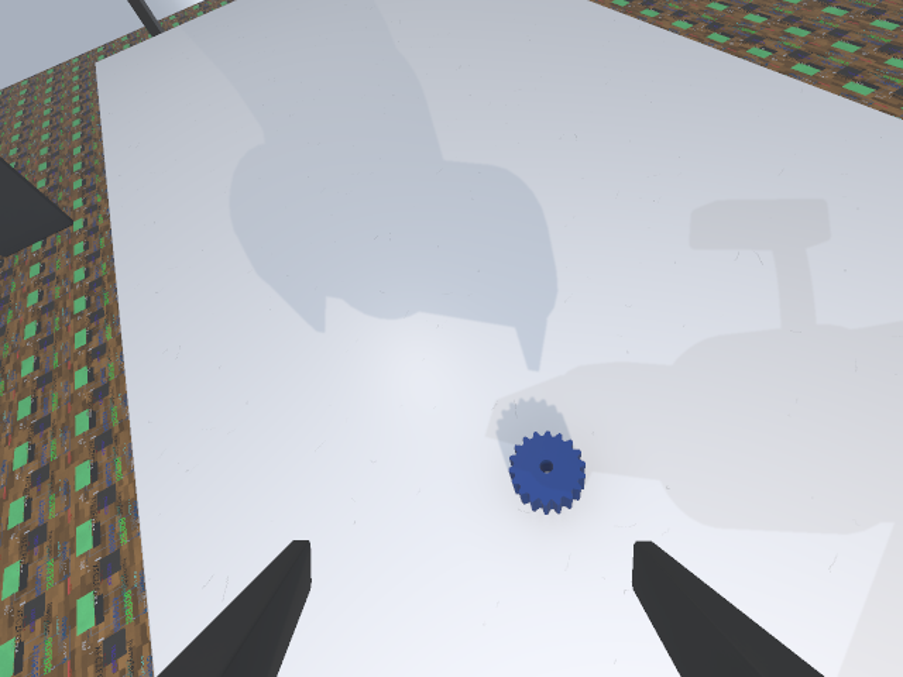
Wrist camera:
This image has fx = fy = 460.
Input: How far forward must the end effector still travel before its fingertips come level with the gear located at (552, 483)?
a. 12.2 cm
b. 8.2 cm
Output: b.
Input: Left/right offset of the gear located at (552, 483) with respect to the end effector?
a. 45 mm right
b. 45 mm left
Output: a.
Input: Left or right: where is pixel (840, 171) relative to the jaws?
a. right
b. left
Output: a.
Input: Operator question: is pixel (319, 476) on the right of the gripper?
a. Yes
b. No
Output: b.
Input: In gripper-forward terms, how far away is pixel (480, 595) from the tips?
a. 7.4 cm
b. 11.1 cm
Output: a.
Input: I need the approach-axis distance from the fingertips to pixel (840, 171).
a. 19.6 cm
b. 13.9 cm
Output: a.
